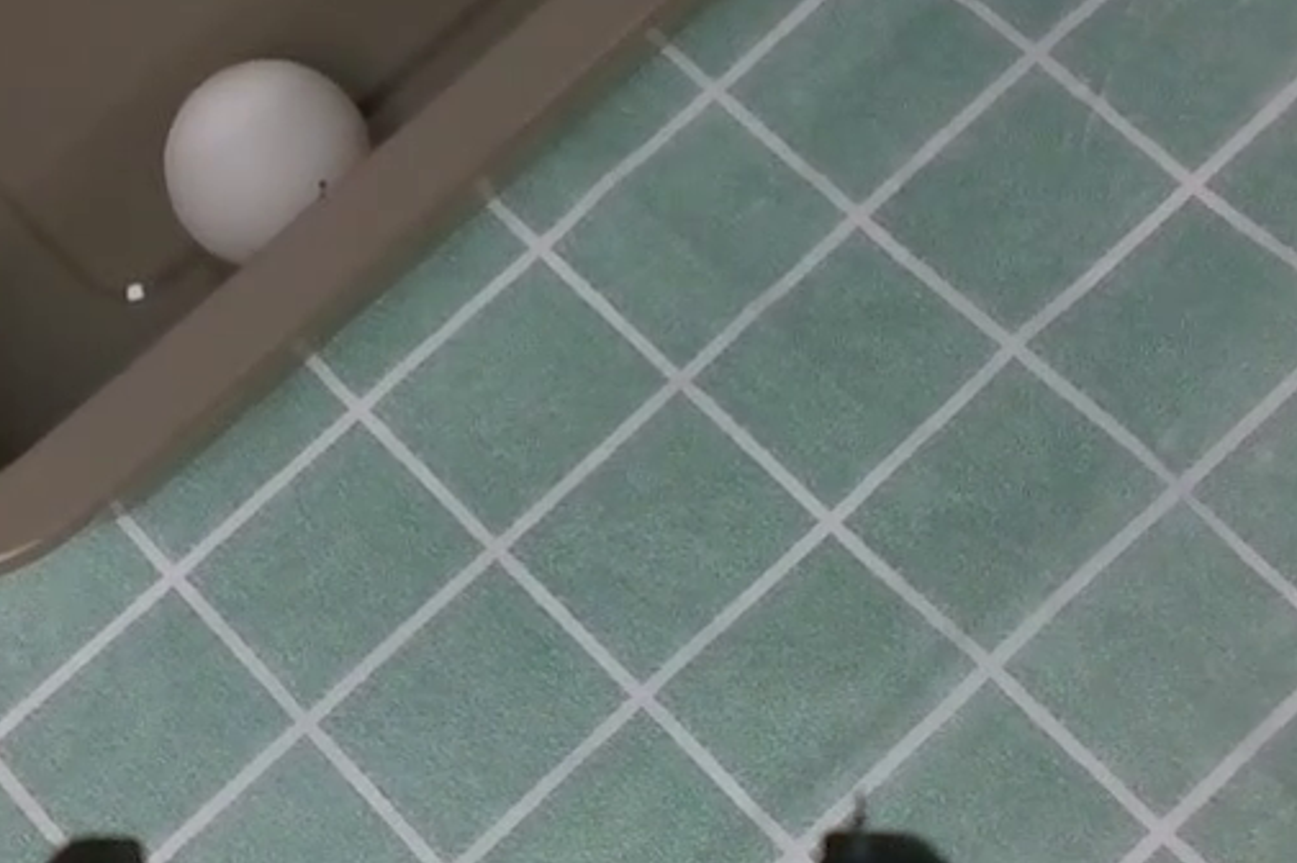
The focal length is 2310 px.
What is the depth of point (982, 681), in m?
0.407
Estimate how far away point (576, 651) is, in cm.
41.9
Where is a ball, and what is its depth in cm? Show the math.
Pixel: (265, 134)
Edges: (178, 215), (327, 81)
Apparent span = √((327 - 178)² + (215 - 81)²) = 200 px
Physical span ≈ 3.7 cm
Distance = focal length × physical span / apparent span = 2310 × 3.7 / 200 = 42.7 cm
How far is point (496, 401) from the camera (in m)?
0.437
